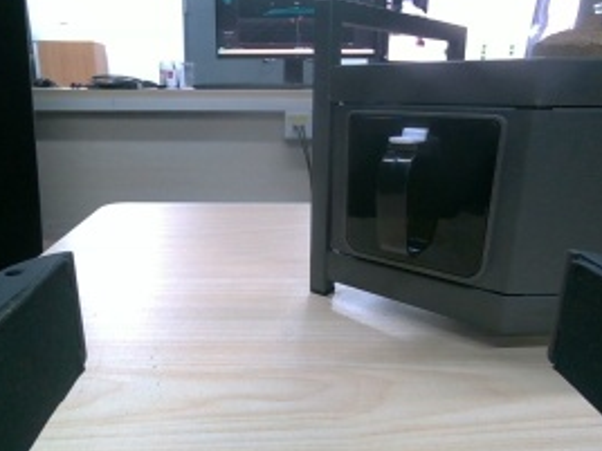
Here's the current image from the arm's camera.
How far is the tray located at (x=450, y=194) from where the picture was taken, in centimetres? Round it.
26 centimetres
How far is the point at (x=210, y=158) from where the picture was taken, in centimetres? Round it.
158 centimetres
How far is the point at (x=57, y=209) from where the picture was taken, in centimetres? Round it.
157 centimetres
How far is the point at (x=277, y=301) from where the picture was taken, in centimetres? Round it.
32 centimetres
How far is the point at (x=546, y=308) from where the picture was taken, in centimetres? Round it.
26 centimetres
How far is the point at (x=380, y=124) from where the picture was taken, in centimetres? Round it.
28 centimetres
